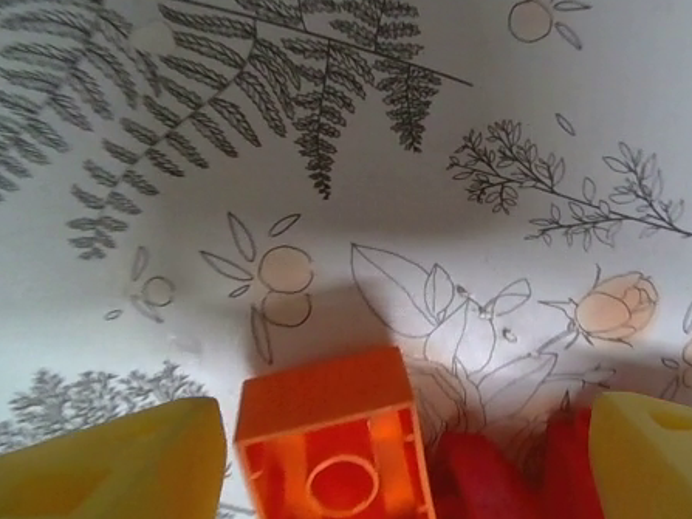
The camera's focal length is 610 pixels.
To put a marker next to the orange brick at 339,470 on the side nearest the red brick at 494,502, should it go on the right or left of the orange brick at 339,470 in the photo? Right
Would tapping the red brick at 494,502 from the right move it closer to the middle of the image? Yes
